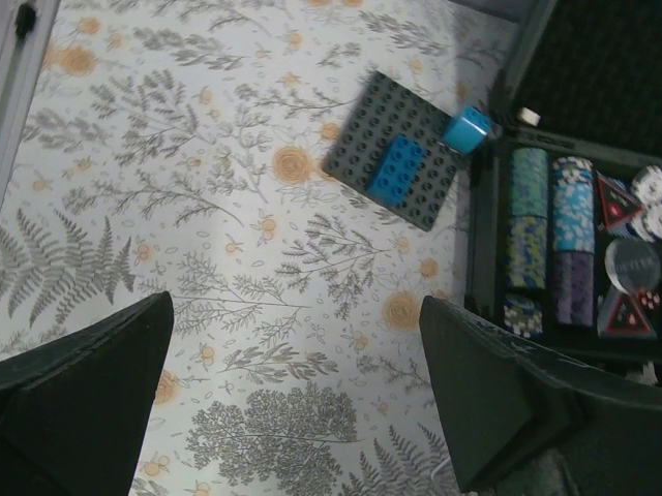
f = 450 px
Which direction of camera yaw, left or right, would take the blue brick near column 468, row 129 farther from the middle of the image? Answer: Left
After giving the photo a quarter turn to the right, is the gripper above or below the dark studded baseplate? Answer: Above
